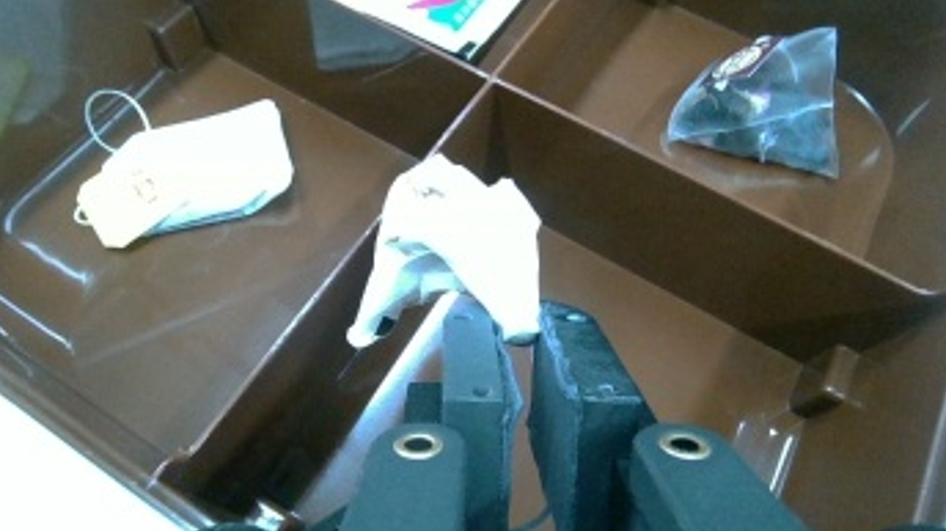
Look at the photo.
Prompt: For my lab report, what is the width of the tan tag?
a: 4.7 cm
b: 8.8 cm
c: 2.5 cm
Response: c: 2.5 cm

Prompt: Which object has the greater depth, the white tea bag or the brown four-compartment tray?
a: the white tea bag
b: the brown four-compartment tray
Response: b: the brown four-compartment tray

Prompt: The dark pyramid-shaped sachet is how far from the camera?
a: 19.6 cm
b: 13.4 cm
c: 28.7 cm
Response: a: 19.6 cm

